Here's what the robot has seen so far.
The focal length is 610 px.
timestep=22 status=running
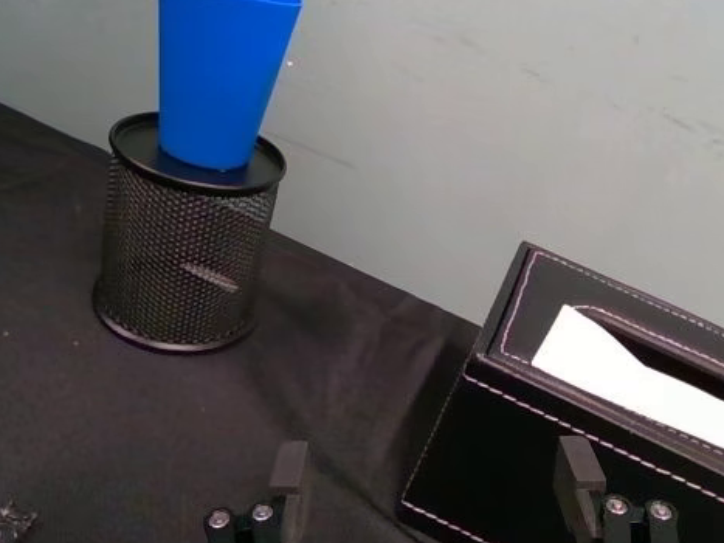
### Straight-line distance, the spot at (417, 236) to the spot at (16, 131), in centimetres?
43.9

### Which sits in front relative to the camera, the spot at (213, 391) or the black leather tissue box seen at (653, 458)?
black leather tissue box seen at (653, 458)

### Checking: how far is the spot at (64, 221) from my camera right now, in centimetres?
39.0

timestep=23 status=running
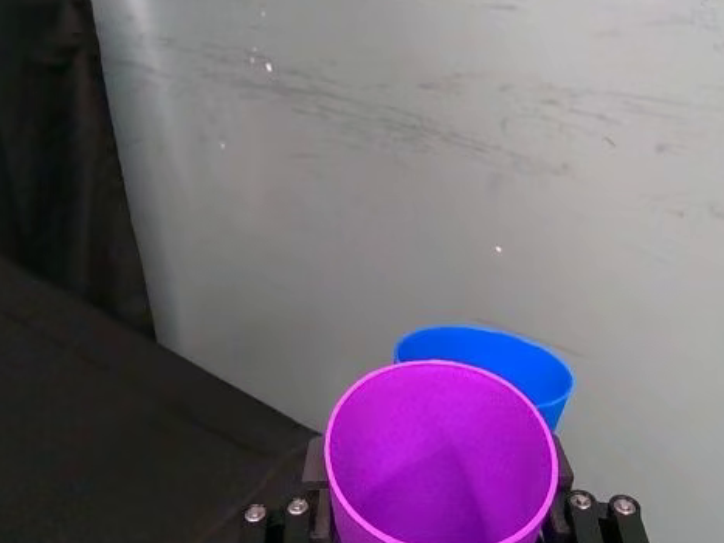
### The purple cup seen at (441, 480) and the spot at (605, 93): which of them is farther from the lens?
spot at (605, 93)

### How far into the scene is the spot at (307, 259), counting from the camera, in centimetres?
80.9

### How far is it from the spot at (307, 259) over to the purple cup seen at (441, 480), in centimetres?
64.8

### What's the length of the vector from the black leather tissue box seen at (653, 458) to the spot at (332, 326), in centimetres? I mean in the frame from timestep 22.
20.7

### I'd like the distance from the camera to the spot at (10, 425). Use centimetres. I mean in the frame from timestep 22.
25.7

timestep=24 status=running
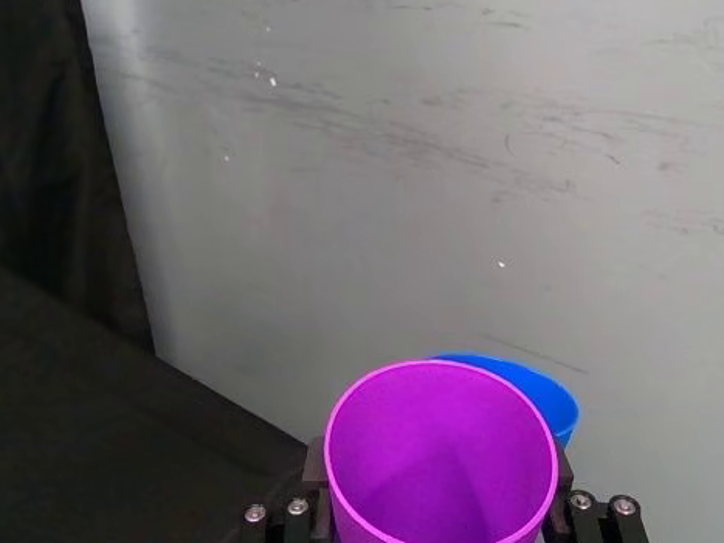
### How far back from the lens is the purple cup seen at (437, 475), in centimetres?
17.1

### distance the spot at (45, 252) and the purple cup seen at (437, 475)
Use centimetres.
77.7

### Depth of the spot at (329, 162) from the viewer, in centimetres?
72.4

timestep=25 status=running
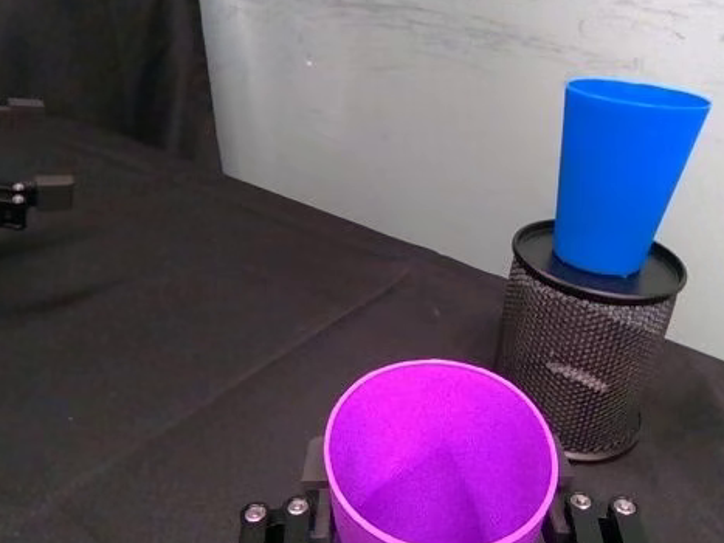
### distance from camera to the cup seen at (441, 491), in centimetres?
17.2

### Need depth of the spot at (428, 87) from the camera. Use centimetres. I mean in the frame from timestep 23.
61.6

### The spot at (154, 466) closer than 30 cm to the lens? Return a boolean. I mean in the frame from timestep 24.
false

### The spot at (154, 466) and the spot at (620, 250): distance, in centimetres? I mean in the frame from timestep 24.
43.2

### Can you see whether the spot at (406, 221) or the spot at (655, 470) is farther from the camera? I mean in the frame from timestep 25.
spot at (406, 221)

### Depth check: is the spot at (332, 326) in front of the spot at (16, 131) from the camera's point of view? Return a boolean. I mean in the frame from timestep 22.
true

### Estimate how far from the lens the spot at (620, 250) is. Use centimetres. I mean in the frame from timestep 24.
55.7

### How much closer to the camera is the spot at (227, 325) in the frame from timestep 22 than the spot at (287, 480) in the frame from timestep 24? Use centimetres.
8.4

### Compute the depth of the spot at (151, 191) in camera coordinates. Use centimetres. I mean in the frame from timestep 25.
59.0

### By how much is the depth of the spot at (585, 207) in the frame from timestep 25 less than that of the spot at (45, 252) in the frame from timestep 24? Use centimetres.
53.6

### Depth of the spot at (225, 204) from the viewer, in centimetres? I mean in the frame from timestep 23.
86.3

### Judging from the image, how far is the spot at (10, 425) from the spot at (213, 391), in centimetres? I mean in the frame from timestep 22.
8.6

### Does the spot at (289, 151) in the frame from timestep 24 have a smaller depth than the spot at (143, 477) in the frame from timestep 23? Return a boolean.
false

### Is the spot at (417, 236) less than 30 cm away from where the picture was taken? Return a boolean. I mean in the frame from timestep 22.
false

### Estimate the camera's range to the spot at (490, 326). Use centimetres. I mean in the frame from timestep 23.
67.7

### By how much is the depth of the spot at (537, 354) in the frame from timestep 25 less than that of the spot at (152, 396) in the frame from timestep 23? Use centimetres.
17.1

